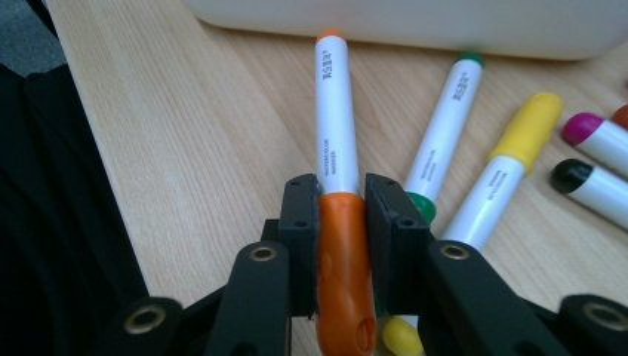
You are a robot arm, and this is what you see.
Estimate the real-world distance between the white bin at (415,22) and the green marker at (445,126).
5.3 cm.
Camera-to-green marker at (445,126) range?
14.4 cm.
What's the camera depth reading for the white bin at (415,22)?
15.4 cm.
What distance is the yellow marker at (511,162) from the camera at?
13.2 cm.
